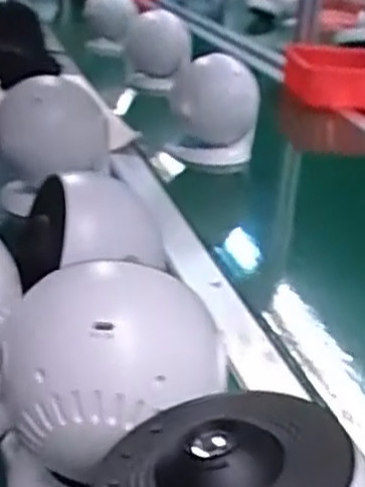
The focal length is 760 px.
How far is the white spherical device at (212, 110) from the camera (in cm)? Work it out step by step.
Edge pixels: (214, 52), (214, 167)
Real size ≈ 15.4 cm
Size in pixels = 167 - 52 = 115 px
Depth = focal length · real size / size in pixels = 760 · 15.4 / 115 = 101.8 cm
